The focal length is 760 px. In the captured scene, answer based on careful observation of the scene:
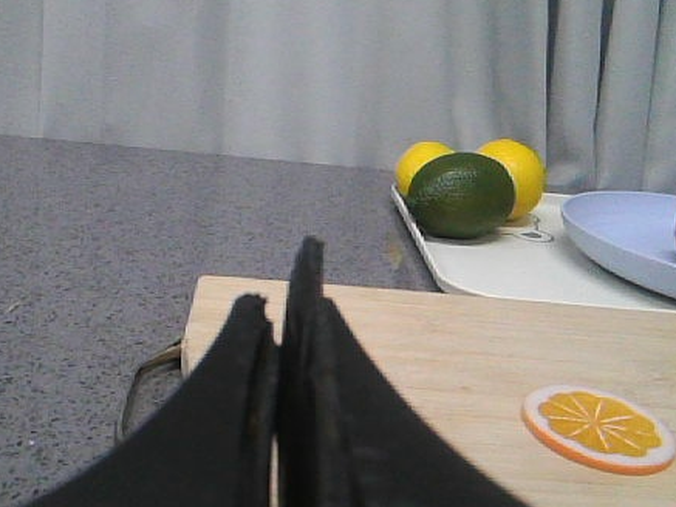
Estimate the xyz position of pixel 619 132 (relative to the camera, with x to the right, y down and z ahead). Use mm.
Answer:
(294, -128, 810)

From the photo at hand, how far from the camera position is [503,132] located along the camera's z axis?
798 mm

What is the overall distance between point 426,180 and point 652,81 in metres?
0.371

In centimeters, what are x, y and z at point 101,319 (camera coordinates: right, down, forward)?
(-12.3, 3.4, 39.2)

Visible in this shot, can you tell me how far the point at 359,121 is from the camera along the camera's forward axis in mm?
780

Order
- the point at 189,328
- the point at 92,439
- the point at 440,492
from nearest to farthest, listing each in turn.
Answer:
the point at 440,492, the point at 92,439, the point at 189,328

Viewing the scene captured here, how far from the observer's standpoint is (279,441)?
11.2 centimetres

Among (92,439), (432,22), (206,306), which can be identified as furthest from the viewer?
(432,22)

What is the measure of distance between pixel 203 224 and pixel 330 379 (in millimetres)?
474

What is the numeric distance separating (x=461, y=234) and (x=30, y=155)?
1.333 ft

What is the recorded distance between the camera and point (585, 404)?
33.5 cm

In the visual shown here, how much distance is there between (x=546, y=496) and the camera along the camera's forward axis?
0.915ft

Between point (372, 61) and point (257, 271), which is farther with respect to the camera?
point (372, 61)

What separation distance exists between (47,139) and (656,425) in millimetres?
632

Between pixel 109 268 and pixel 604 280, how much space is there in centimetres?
32.9

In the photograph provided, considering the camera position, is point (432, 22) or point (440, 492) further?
point (432, 22)

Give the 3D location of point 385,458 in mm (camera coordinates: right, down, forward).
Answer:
(5, 20, 77)

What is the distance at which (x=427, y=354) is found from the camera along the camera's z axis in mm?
368

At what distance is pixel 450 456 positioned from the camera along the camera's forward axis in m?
0.079

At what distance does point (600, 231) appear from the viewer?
0.628m

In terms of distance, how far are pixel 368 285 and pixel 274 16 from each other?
0.364 m

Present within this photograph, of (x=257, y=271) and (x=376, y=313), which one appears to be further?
(x=257, y=271)

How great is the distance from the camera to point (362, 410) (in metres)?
0.086
